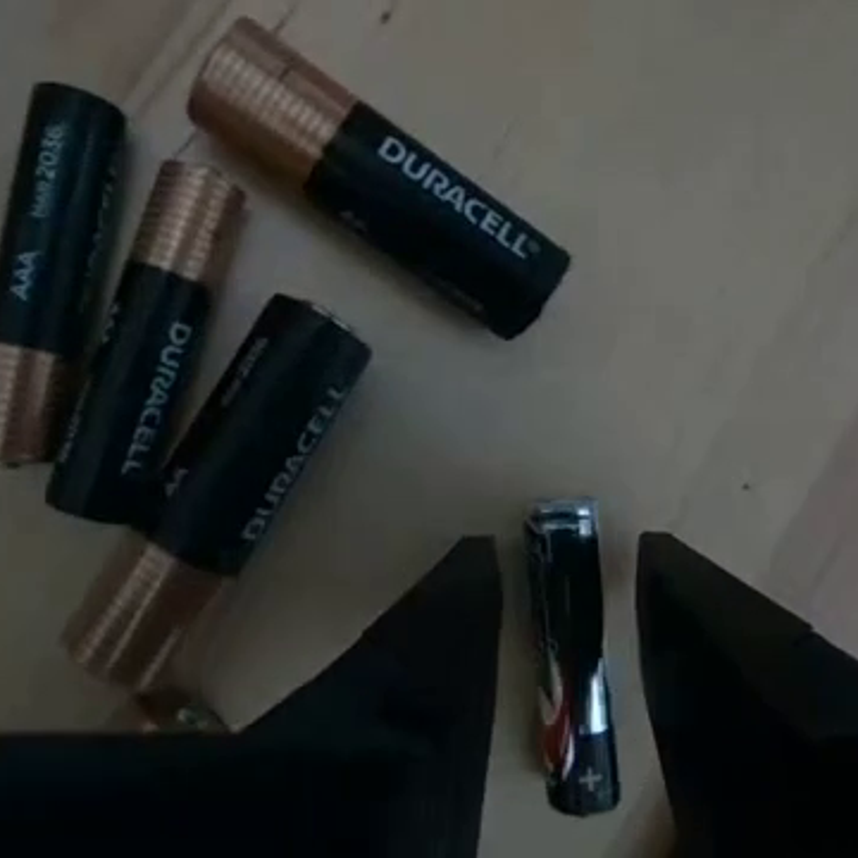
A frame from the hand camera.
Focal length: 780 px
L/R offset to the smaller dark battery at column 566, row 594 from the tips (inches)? 0.1 right
